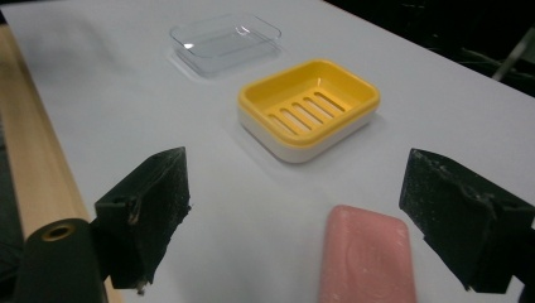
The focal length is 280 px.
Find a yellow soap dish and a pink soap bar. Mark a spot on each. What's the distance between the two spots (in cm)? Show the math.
Yellow soap dish: at (307, 105), depth: about 29.4 cm
Pink soap bar: at (366, 270), depth: about 16.0 cm
Offset across the image: about 12.0 cm
Depth offset = 29.4 - 16.0 = 13.4 cm
Distance = sqrt(offset across the image^2 + depth offset^2) = sqrt(12.0^2 + 13.4^2) = 18.0 cm
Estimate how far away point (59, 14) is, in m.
0.42
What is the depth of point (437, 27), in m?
1.50
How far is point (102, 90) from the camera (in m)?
0.30
